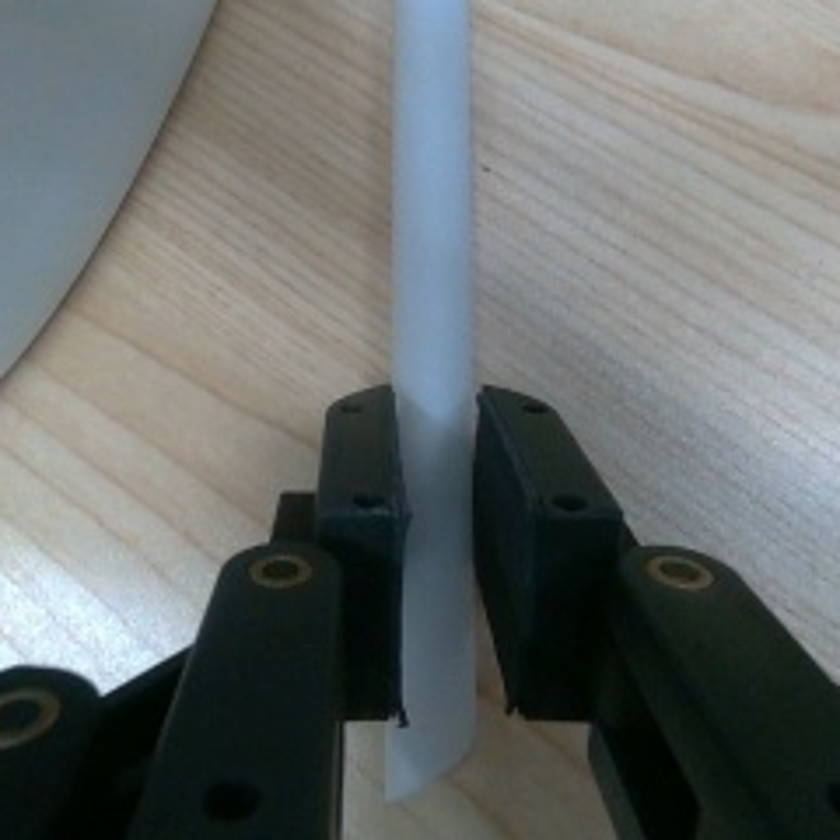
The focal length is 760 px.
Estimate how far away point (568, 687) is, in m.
0.08
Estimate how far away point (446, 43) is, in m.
0.10
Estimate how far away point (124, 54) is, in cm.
10.7
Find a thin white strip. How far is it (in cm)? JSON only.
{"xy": [435, 264], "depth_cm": 9.7}
